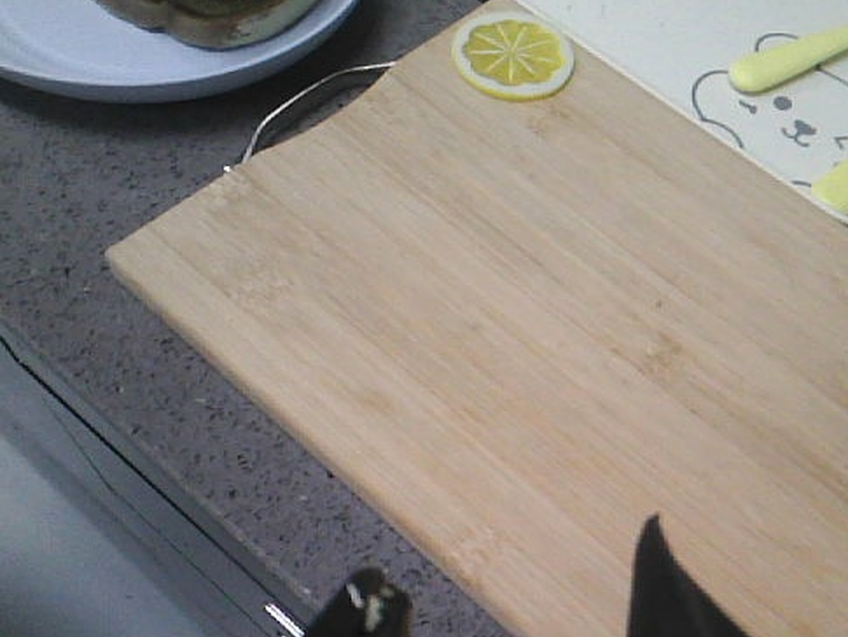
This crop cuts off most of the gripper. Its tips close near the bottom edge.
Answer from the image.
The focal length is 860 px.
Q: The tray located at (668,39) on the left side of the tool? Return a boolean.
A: False
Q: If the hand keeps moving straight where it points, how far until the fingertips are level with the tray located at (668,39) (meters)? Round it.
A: 0.39
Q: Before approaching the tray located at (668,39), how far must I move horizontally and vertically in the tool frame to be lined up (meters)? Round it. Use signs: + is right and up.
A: 0.08, 0.08
